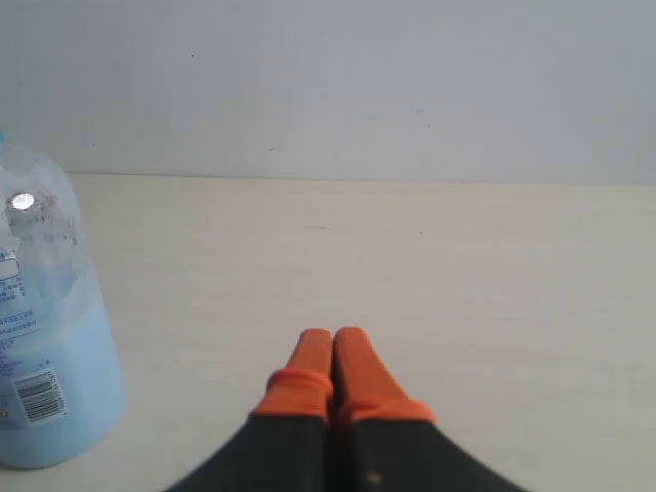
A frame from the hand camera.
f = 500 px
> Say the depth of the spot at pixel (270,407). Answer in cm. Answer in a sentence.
That's 8.3cm.
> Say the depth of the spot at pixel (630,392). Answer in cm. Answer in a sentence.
That's 37.2cm.
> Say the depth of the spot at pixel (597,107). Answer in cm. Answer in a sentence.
That's 62.7cm.
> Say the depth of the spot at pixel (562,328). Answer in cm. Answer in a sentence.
That's 43.4cm.
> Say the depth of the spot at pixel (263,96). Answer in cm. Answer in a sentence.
That's 65.1cm.
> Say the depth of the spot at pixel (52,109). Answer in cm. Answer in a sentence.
That's 67.8cm.
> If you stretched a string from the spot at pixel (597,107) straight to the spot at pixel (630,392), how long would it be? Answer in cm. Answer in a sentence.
The distance is about 38.6cm.
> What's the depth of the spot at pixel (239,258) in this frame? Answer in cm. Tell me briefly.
Maybe 52.5cm.
